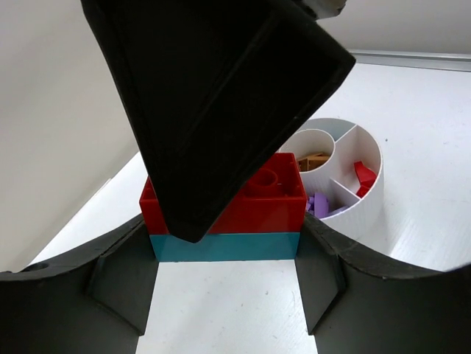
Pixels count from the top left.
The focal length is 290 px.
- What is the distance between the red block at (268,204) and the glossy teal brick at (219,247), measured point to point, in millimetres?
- 30 millimetres
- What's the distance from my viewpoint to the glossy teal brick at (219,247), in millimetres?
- 124 millimetres
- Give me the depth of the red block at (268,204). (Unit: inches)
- 4.4 inches
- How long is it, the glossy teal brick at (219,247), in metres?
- 0.062 metres
